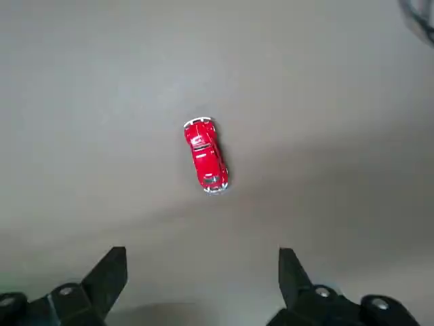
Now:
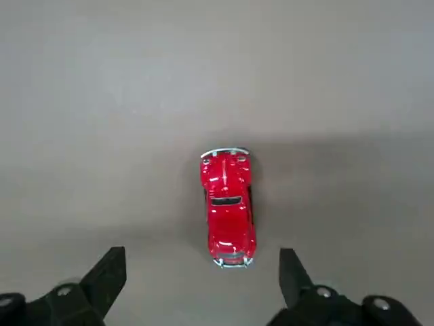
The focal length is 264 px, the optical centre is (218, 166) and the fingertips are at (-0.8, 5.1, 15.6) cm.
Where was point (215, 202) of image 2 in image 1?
[196, 150]
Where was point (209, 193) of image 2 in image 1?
[192, 147]
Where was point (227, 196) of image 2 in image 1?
[202, 144]
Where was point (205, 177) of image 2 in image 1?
[188, 137]
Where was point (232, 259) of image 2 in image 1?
[214, 183]
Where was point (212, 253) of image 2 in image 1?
[202, 184]
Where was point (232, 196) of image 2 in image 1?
[204, 144]
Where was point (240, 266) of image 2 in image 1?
[220, 190]
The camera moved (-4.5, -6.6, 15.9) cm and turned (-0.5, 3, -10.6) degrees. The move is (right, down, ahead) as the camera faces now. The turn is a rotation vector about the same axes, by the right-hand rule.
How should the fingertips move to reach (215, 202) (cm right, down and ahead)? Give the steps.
Same point in image 1: (196, 150)
Lens distortion: small
Without the rotation = (196, 150) rotated by (0.5, -3, 10.6) degrees = (186, 143)
Disparity in y = 143 - 202 = -59 px
Pixels from centre = 143 - 166 = -23 px
Depth = (focal length * move down - pixels from centre * move ahead) / disparity = (264 * (-6.6) - (-23) * 15.9) / (-59) = (-1742.4 - (-365.7)) / (-59) = -1376.7 / (-59) = 23.3 cm
Right of the camera = (x - centre x) * depth / focal length = (215 - 218) * 23.3 / 264 = -0.3 cm
Down from the camera = (y - centre y) * depth / focal length = (202 - 166) * 23.3 / 264 = 3.2 cm
Offset = (right, down, depth) - fingertips = (-0.3, 3.2, 23.3) - (-0.8, 5.1, 15.6) = (0.5, -1.9, 7.7) cm
Between the fingers? no
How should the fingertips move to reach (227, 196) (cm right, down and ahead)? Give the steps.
Same point in image 1: (202, 144)
Lens distortion: small
Without the rotation = (202, 144) rotated by (0.5, -3, 10.6) degrees = (193, 138)
Disparity in y = 138 - 196 = -58 px
Pixels from centre = 138 - 166 = -28 px
Depth = (focal length * move down - pixels from centre * move ahead) / disparity = (264 * (-6.6) - (-28) * 15.9) / (-58) = (-1742.4 - (-445.2)) / (-58) = -1297.2 / (-58) = 22.4 cm
Right of the camera = (x - centre x) * depth / focal length = (227 - 218) * 22.4 / 264 = 0.8 cm
Down from the camera = (y - centre y) * depth / focal length = (196 - 166) * 22.4 / 264 = 2.5 cm
Offset = (right, down, depth) - fingertips = (0.8, 2.5, 22.4) - (-0.8, 5.1, 15.6) = (1.6, -2.6, 6.8) cm
Between the fingers? no
